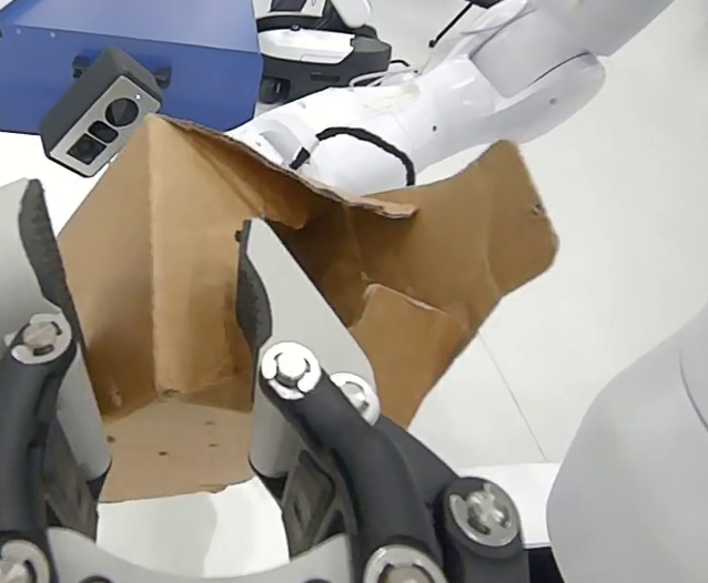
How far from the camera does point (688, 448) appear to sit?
1.141 feet

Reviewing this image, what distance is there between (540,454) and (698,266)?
1325mm

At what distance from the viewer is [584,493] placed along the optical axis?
1.403ft

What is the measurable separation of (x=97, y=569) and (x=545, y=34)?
477 mm

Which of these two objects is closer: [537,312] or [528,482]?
[528,482]

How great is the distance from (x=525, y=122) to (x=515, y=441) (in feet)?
3.601

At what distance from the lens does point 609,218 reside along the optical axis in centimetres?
245.4

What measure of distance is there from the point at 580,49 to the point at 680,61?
16.865ft

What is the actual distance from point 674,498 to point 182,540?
289 millimetres

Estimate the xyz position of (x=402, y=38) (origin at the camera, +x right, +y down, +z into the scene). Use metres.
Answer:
(0.352, -1.747, 3.728)

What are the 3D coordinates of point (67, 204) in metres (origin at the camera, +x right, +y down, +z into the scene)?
(-0.325, -0.098, 0.555)

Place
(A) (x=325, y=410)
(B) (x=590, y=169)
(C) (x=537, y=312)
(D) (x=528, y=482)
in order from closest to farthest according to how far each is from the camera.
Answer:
(A) (x=325, y=410) < (D) (x=528, y=482) < (C) (x=537, y=312) < (B) (x=590, y=169)

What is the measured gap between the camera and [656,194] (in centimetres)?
273.1

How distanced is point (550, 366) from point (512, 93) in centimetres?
133.7

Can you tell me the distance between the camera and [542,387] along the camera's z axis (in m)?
1.613

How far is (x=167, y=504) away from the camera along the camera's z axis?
36.0cm

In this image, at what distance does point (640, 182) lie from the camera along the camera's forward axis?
110.37 inches

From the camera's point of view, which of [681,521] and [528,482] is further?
[528,482]

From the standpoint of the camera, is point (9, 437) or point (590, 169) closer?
point (9, 437)

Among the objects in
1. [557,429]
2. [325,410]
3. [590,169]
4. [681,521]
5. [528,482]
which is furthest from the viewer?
[590,169]

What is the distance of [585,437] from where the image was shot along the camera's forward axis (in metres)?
0.431

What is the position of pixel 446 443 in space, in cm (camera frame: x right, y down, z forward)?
(20.5, 35.0, 136.9)

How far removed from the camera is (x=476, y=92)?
0.454 meters
